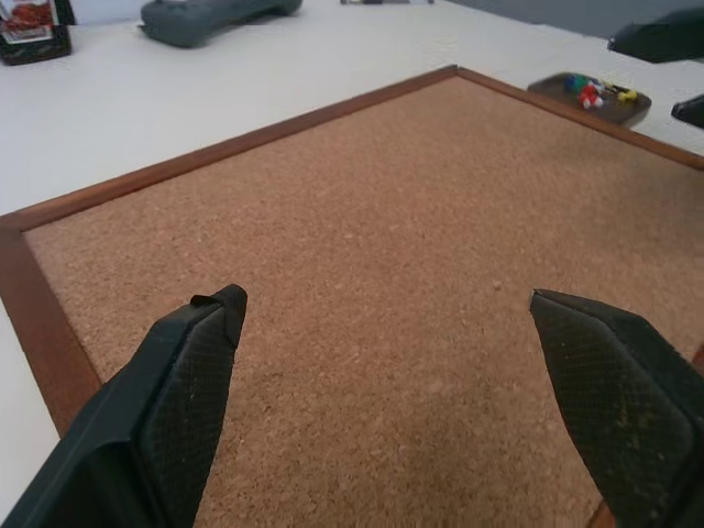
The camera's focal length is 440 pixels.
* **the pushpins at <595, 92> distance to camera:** 38 centimeters
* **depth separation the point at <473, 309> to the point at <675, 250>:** 4 centimeters
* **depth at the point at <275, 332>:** 18 centimeters
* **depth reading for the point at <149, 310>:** 18 centimeters
